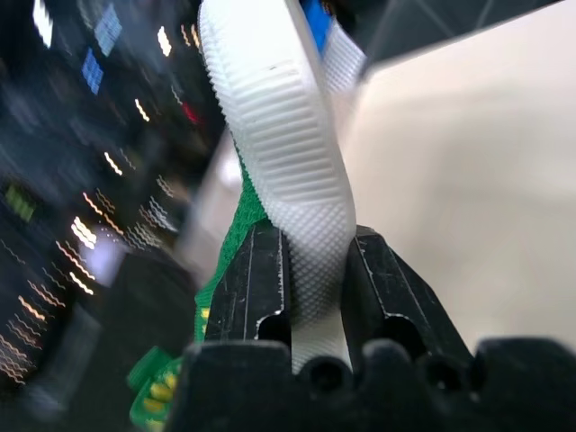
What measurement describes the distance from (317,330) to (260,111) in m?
0.049

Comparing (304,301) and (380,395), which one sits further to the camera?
(304,301)

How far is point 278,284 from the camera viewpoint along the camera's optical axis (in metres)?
0.064

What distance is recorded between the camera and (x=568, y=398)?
53 mm

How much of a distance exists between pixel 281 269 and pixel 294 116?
1.14 inches

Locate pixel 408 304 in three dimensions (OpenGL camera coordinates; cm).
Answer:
(2.2, -1.6, -6.4)

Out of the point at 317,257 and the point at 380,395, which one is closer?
the point at 380,395

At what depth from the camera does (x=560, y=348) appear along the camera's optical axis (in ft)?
0.201

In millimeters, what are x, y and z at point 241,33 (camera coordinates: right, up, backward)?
(-8, 34, -66)

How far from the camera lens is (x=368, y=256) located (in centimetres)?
7.1

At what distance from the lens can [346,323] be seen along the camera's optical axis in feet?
0.252

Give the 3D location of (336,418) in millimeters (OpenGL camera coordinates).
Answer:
(8, -30, -52)

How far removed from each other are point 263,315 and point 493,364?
3.9cm

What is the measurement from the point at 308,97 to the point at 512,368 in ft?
0.190

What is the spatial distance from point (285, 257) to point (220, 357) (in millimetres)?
22

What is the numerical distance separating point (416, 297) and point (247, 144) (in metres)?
0.043

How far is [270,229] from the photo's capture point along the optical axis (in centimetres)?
7.8

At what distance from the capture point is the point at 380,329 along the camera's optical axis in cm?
6.3

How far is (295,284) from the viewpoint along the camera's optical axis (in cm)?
7.8

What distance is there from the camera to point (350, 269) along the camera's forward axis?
0.074 meters

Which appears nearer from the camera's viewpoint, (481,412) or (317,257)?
(481,412)
